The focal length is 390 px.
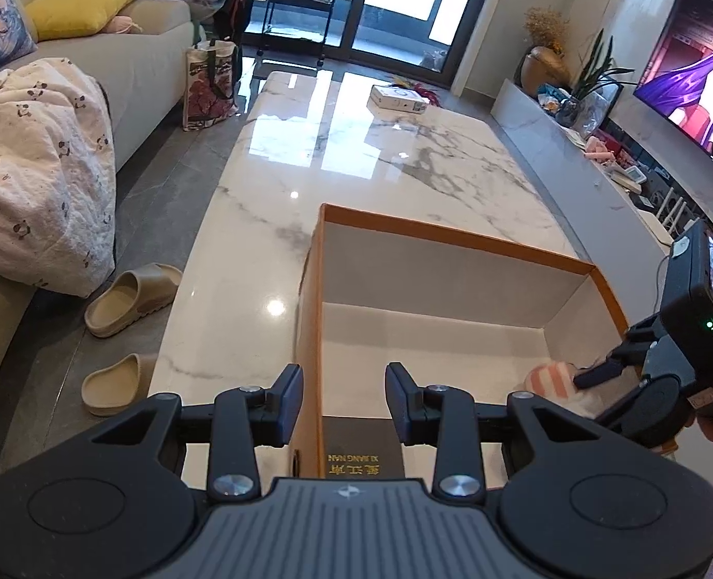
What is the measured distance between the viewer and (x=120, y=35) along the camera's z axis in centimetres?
83.4

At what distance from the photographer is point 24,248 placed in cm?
41.7

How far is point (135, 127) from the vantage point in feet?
2.825

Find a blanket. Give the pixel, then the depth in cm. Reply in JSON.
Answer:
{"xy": [25, 168], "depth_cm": 41.0}

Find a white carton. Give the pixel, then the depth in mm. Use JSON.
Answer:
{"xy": [400, 98], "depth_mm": 785}

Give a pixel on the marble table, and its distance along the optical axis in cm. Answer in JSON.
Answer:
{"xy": [346, 153], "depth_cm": 60.0}

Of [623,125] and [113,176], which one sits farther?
[623,125]

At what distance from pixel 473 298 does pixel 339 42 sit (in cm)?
262.2

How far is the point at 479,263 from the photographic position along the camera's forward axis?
0.344 meters

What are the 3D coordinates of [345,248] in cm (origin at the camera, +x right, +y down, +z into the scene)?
(-0.9, -3.4, 32.4)

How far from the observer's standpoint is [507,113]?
2.203 m

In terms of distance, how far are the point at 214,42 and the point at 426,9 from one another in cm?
178.7

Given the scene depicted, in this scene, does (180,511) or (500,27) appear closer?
(180,511)

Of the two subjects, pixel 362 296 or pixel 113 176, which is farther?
pixel 113 176

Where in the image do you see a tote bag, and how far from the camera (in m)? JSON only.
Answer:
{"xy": [211, 86], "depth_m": 1.210}

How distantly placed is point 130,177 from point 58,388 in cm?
72.0

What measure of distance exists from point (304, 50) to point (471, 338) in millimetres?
2466

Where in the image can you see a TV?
(708, 91)

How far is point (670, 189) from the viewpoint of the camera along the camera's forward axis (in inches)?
45.09

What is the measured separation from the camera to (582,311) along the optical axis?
1.203ft

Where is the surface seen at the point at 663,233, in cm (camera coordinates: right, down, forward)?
(117.7, -20.5, 111.9)

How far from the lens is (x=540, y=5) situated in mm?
1867
